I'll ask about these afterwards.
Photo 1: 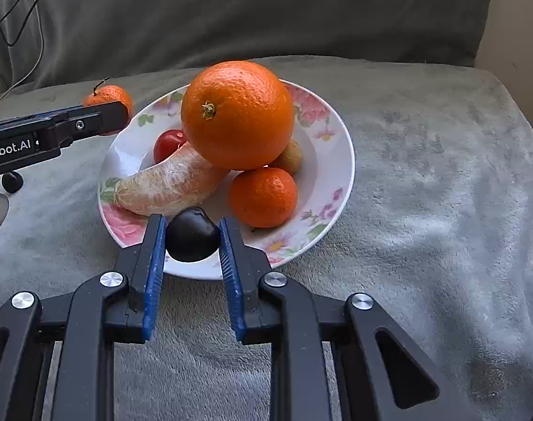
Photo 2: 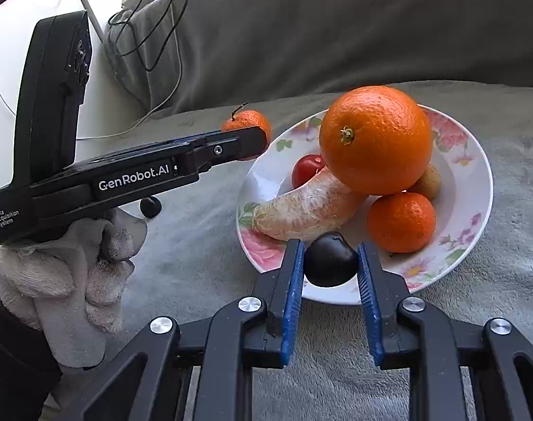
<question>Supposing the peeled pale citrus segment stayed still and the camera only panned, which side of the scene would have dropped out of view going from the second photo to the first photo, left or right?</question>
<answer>left</answer>
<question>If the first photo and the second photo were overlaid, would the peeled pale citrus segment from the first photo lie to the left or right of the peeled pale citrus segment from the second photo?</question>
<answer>left</answer>
